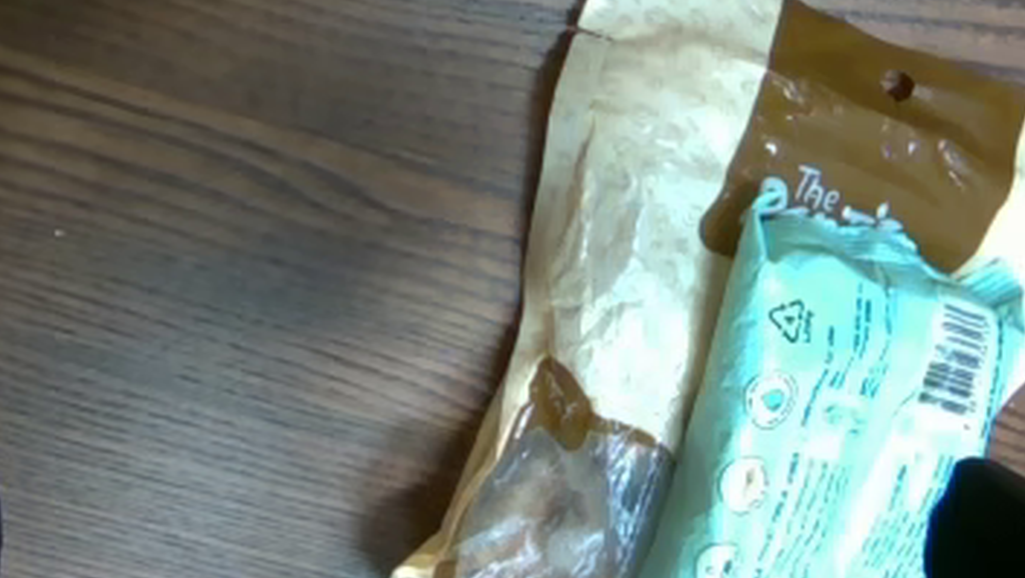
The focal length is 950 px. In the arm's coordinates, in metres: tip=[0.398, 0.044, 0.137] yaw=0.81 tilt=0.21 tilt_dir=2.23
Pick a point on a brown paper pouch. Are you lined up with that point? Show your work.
Brown paper pouch: at (733, 100)
Spot straight below the gripper: (411, 167)
Gap right in the picture ≈ 0.073 m
Gap up in the picture ≈ 0.021 m
Picture right, in the arm's axes = (cos(yaw), sin(yaw)) = (cos(0.81), sin(0.81)) = (0.689, 0.724)
Picture up, in the arm's axes = (-sin(yaw), cos(yaw)) = (-0.724, 0.689)
Move = gap right · picture right + gap up · picture up = 0.073 · (0.689, 0.724) + 0.021 · (-0.724, 0.689) = (0.035, 0.067) m
New position = tip + move = (0.398, 0.044) + (0.035, 0.067) = (0.433, 0.111) m
Distance to move = √(0.035² + 0.067²) = 0.076 m
Lined up (within 0.02 m)? 0.076 ≥ 0.02, so no
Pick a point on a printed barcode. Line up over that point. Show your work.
Printed barcode: at (959, 352)
Spot straight below the gripper: (411, 167)
Gap right in the picture ≈ 0.124 m
Gap up in the picture ≈ -0.035 m
Picture right, in the arm's axes = (cos(yaw), sin(yaw)) = (cos(0.81), sin(0.81)) = (0.689, 0.724)
Picture up, in the arm's axes = (-sin(yaw), cos(yaw)) = (-0.724, 0.689)
Move = gap right · picture right + gap up · picture up = 0.124 · (0.689, 0.724) + (-0.035) · (-0.724, 0.689) = (0.111, 0.066) m
New position = tip + move = (0.398, 0.044) + (0.111, 0.066) = (0.509, 0.110) m
Distance to move = √(0.111² + 0.066²) = 0.129 m
Lined up before the move (within 0.02 m)? 0.129 ≥ 0.02, so no
